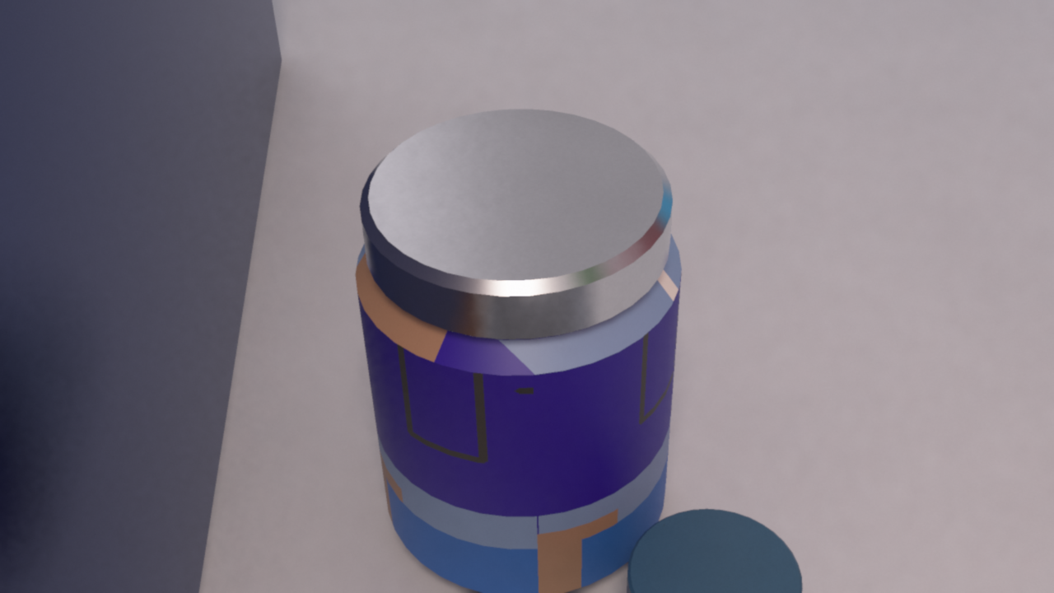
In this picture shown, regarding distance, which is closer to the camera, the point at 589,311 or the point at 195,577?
the point at 589,311

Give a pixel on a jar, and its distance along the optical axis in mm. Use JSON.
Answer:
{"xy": [520, 345], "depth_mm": 249}

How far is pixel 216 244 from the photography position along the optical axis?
13.71 inches

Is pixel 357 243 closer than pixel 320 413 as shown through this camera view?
No

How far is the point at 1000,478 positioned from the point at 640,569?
11.2 centimetres

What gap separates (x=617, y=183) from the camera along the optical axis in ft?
0.86

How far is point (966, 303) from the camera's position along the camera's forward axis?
0.38 meters

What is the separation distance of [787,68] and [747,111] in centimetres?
3.6

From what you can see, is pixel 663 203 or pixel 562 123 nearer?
pixel 663 203

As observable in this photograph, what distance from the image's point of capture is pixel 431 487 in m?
0.28

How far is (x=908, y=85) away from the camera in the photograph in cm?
47.4

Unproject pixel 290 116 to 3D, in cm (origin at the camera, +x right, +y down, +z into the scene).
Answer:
(-8.7, -6.6, 46.7)

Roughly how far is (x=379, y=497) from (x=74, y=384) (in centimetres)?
11.9

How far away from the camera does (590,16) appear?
0.52m

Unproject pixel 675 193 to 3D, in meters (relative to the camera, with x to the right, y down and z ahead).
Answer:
(0.050, -0.034, 0.425)

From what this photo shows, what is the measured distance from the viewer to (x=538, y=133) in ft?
0.91

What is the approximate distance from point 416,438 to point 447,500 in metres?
0.02

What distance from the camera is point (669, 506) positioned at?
0.32m
